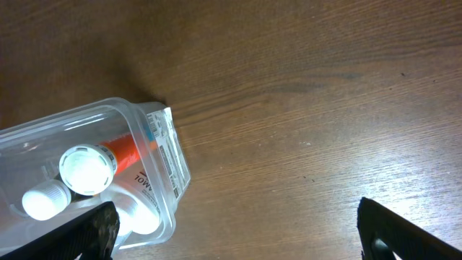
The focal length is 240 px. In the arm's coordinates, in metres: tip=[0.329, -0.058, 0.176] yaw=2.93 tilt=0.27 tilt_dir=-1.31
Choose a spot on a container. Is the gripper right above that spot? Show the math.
Container: at (36, 141)
Spot straight below the gripper: (249, 129)
Gap right in the picture ≈ -0.291 m
Gap up in the picture ≈ -0.027 m
Picture right, in the arm's axes = (cos(yaw), sin(yaw)) = (cos(2.93), sin(2.93)) = (-0.978, 0.210)
Picture up, in the arm's axes = (-sin(yaw), cos(yaw)) = (-0.210, -0.978)
Move = gap right × picture right + gap up × picture up = -0.291 × (-0.978, 0.210) + (-0.027) × (-0.210, -0.978) = (0.290, -0.035) m
New position = tip + move = (0.329, -0.058) + (0.290, -0.035) = (0.619, -0.093) m
Distance to move = √(0.290² + (-0.035)²) = 0.292 m
Lined up (within 0.02 m)? 0.292 ≥ 0.02, so no
